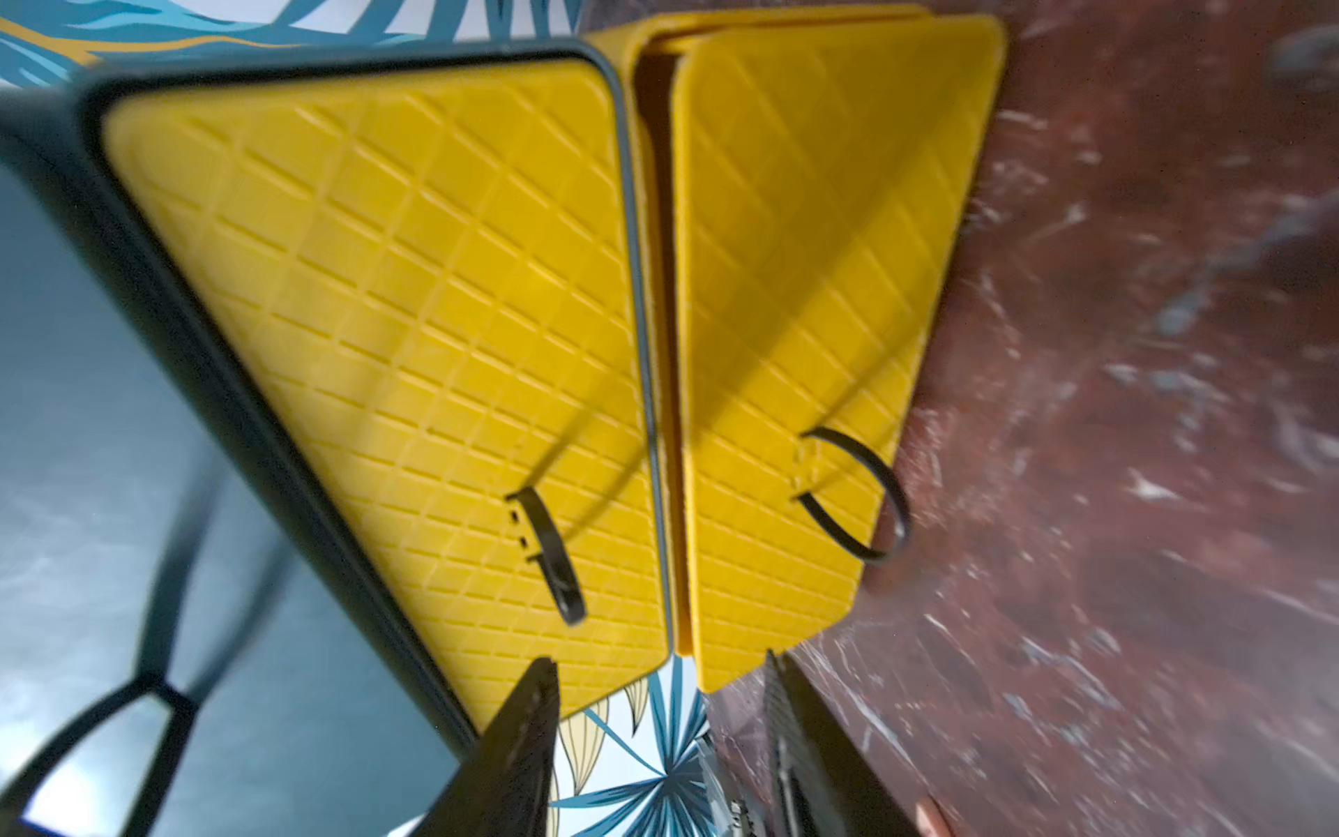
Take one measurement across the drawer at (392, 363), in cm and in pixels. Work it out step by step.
Physical span ≈ 12.3 cm
Edge pixels: (353, 75), (432, 659)
Apparent span = sqrt((432 - 353)^2 + (659 - 75)^2) = 589 px
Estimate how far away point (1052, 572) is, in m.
0.11
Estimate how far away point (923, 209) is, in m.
0.10
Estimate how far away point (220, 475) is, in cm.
7.7
